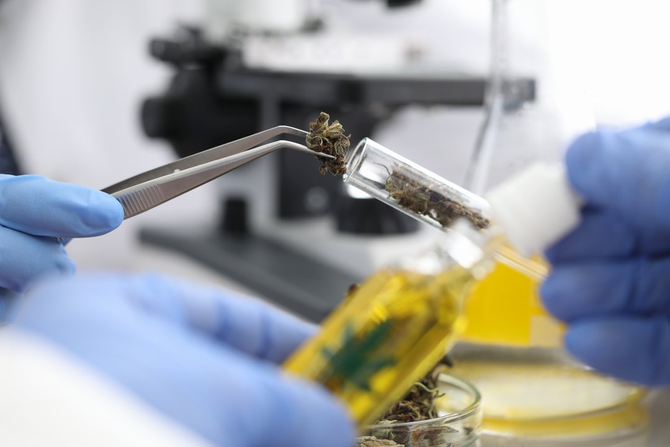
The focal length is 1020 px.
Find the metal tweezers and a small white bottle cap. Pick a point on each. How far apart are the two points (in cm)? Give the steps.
Metal tweezers: at (199, 170), depth: about 32.7 cm
Small white bottle cap: at (535, 208), depth: about 29.0 cm
Gap in the image plane: about 10.2 cm
Depth gap = 32.7 - 29.0 = 3.7 cm
Total distance = sqrt(gap in the image plane^2 + depth gap^2) = sqrt(10.2^2 + 3.7^2) = 10.9 cm
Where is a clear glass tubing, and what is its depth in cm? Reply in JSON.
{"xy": [426, 198], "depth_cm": 32.1}
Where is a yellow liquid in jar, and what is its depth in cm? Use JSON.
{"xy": [384, 338], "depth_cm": 26.3}
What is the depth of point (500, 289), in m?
0.381
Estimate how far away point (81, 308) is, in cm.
24.0
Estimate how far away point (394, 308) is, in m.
0.267
